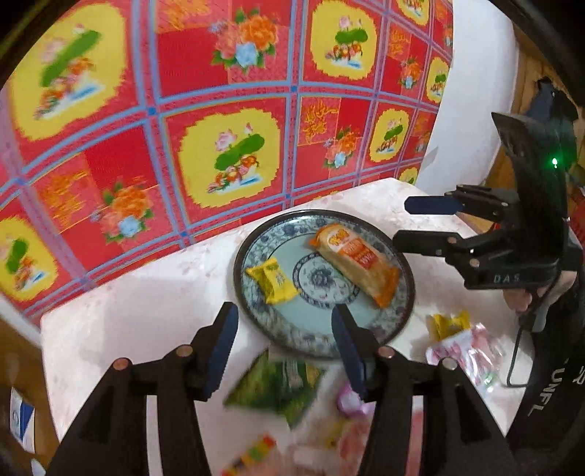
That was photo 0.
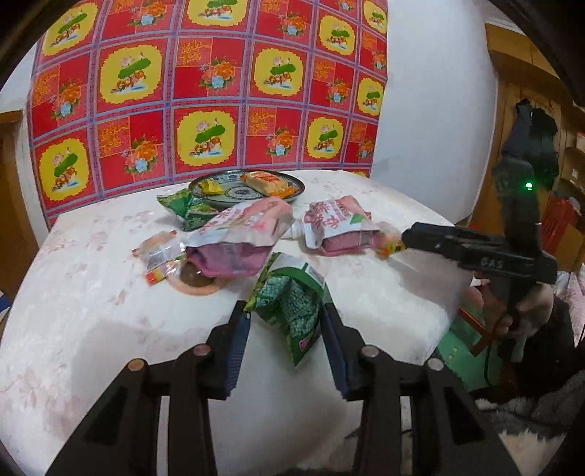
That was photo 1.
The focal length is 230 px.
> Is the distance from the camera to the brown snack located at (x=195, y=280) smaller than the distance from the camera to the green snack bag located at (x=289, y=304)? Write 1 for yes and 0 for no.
0
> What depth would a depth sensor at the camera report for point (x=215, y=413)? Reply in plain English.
About 87mm from the camera.
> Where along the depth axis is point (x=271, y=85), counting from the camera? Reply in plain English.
364mm, roughly.
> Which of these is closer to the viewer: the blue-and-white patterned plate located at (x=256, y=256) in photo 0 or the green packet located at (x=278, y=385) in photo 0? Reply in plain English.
the green packet
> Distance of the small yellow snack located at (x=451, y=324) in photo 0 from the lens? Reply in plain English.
That's 163mm.
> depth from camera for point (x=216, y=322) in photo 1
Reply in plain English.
It's roughly 137mm from the lens.
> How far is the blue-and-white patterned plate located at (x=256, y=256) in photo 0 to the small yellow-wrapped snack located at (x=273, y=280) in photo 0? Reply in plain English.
Best guess: 39mm.
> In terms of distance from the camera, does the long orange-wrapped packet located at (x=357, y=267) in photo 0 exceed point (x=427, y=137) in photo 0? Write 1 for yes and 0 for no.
0
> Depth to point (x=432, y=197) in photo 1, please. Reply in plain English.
Its depth is about 1022mm.
